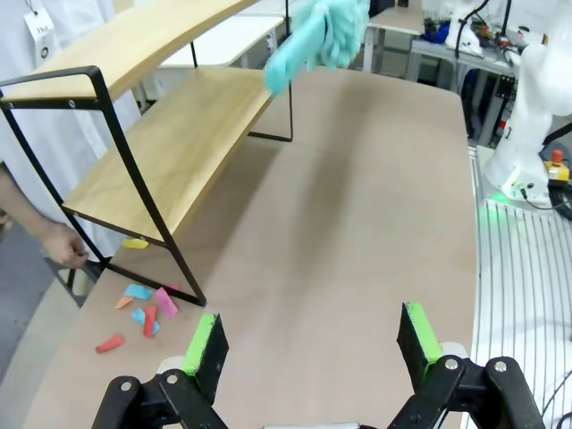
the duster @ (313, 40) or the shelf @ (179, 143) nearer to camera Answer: duster
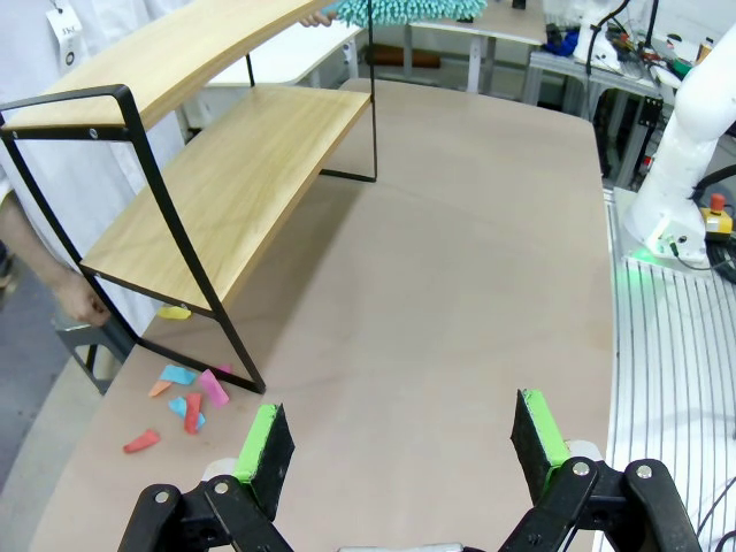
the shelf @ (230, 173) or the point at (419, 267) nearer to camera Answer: shelf @ (230, 173)
